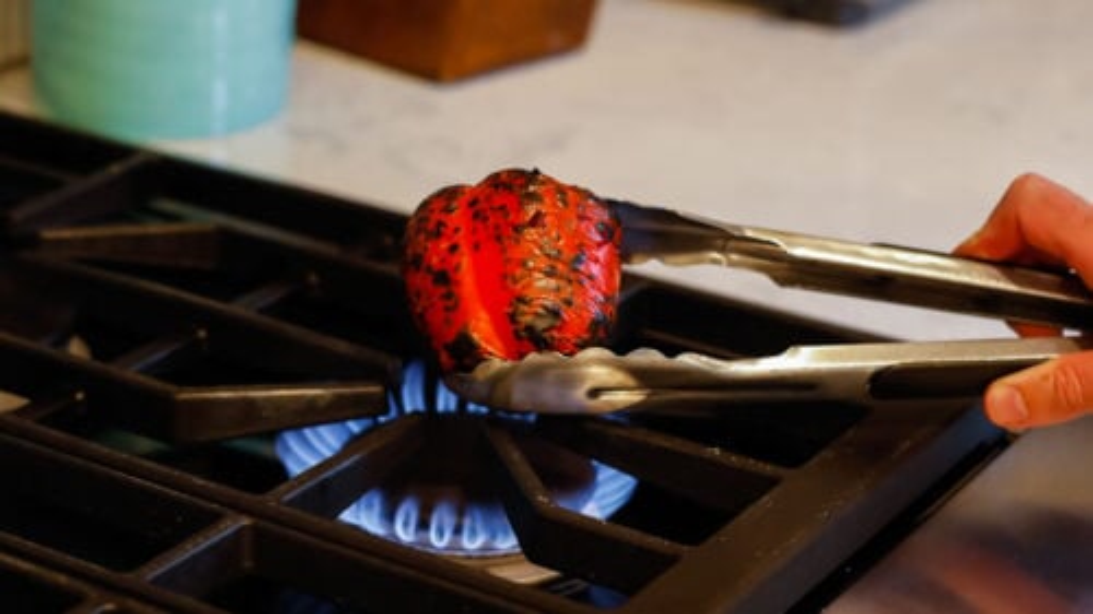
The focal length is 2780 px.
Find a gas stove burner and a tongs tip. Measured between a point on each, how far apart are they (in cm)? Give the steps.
Gas stove burner: pixel (451, 475), depth ≈ 104.7 cm
Tongs tip: pixel (551, 383), depth ≈ 101.2 cm
Difference across the image ≈ 5.2 cm
Depth difference = 104.7 − 101.2 = 3.5 cm
Total distance = √(difference across the image² + depth difference²) = √(5.2² + 3.5²) = 6.3 cm
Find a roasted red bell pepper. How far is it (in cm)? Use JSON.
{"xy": [512, 269], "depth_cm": 102.0}
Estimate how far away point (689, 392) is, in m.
1.01
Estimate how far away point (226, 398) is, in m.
1.02
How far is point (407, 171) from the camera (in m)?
1.34
